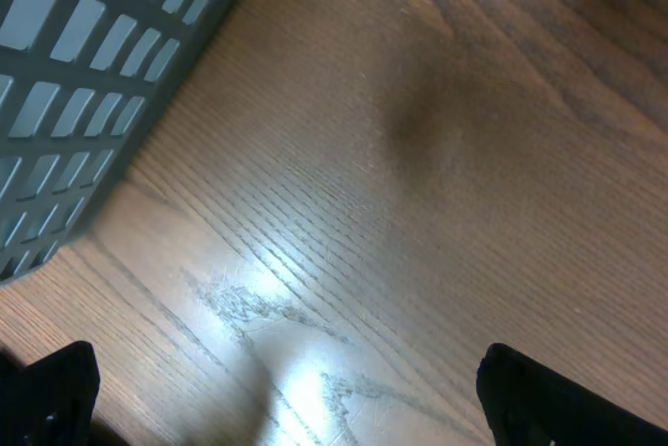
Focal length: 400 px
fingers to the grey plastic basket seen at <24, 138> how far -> ~14.3 cm
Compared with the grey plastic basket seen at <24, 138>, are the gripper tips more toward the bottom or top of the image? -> bottom
